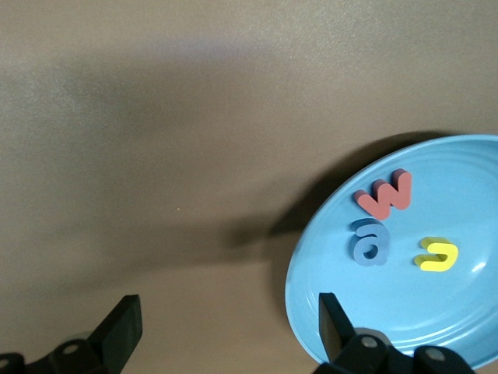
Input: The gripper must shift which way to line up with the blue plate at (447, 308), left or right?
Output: right
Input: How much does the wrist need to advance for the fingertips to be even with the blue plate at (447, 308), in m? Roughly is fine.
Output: 0.06
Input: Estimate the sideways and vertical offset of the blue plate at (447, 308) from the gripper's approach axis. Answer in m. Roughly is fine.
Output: 0.16 right, 0.04 down
